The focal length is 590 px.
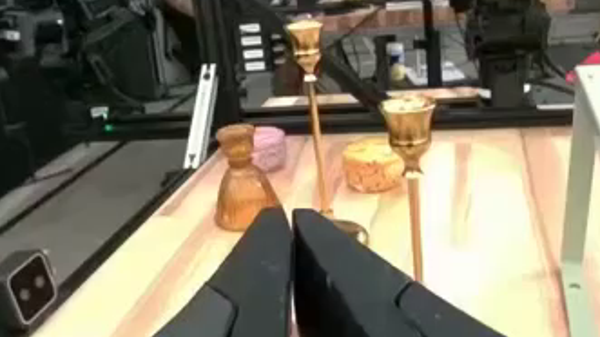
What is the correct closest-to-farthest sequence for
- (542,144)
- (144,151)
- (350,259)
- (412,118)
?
(350,259), (412,118), (542,144), (144,151)

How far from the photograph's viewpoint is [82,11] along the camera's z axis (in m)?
0.825

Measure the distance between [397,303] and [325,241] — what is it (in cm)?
2.1

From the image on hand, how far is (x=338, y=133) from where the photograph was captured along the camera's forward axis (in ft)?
2.586

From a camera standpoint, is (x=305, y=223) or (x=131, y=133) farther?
(x=131, y=133)

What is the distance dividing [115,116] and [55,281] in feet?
1.600

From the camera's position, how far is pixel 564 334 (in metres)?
0.388

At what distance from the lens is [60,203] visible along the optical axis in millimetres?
2838

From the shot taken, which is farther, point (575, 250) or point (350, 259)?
point (575, 250)

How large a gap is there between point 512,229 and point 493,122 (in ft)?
0.819

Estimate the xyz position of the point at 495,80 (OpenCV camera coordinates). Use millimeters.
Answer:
(232, -106, 724)

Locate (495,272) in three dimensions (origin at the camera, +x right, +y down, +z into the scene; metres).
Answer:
(0.144, 0.077, 0.456)

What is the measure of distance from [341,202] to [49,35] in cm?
48.9

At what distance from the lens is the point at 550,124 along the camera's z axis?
2.348ft

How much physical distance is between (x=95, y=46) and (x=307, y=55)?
1.730 ft

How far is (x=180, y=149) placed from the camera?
819 millimetres

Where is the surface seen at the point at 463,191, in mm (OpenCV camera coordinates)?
(155, 21, 585)

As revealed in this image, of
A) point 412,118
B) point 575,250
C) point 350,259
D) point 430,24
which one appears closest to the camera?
point 350,259

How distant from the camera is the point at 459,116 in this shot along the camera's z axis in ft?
2.422

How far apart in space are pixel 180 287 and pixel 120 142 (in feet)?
1.484

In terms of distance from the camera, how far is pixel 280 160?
69.5cm

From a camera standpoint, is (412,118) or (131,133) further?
(131,133)

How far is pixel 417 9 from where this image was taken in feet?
5.469
